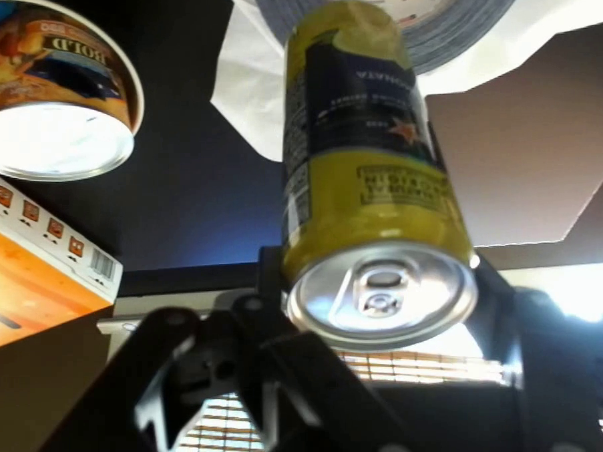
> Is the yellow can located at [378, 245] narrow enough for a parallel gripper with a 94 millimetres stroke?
yes
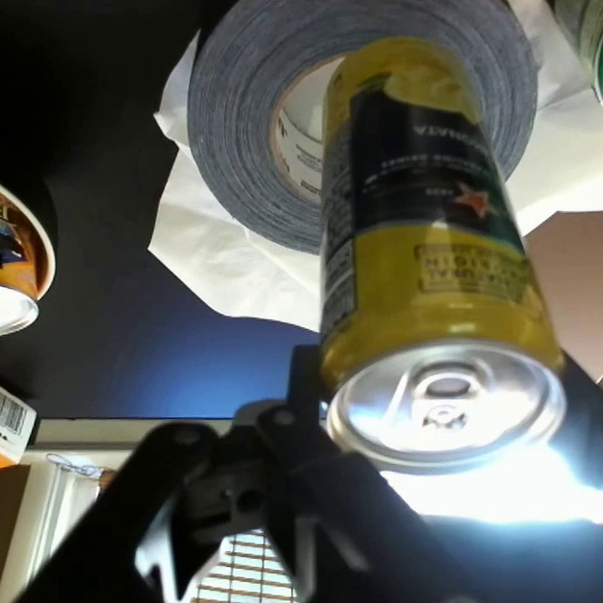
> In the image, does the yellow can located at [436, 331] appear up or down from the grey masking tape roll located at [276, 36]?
down
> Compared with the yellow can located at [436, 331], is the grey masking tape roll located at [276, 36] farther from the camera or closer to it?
farther
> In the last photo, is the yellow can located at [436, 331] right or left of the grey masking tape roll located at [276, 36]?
right
